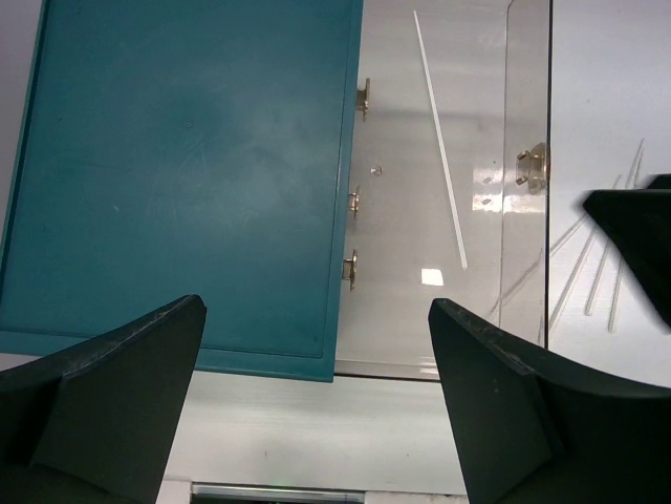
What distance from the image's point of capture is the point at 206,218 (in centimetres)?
27.6

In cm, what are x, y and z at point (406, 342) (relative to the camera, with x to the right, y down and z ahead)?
(8.9, 10.0, 48.9)

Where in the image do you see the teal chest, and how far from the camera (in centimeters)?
(189,158), 28.1 centimeters

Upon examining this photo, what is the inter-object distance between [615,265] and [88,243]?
1.821ft

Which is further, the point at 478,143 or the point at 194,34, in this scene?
the point at 478,143

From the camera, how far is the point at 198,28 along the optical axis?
29.1cm

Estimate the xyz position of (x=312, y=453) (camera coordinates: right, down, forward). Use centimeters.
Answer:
(-2.2, 22.7, 47.8)

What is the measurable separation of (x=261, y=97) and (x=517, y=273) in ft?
1.21

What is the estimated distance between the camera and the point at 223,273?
27.2 cm

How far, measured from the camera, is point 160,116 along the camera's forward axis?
284 millimetres

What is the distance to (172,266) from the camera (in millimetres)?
273

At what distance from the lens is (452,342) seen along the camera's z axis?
0.12m

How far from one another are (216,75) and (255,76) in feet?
0.09

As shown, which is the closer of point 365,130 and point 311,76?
point 311,76

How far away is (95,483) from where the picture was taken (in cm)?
8.4

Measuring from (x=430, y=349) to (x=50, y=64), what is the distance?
1.472 feet

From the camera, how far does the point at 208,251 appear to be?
0.27 metres

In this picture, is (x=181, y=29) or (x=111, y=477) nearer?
(x=111, y=477)
